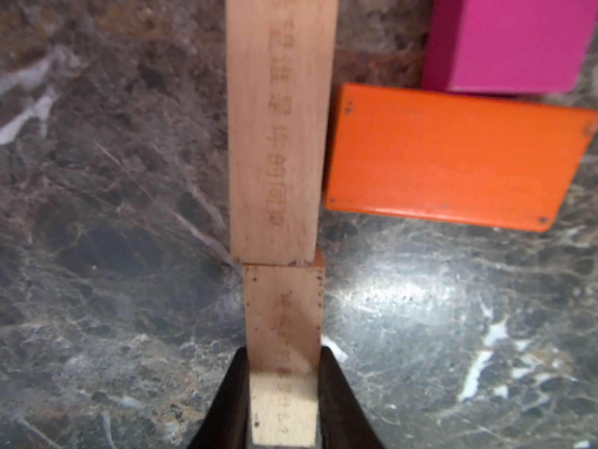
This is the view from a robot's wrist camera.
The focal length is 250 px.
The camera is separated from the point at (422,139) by 63 mm.
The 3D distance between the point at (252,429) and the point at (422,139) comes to 109 mm.
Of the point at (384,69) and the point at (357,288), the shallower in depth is the point at (384,69).
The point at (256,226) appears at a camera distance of 69 mm.
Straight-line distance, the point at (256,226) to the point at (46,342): 111 mm.
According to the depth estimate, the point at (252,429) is 97 mm from the camera.
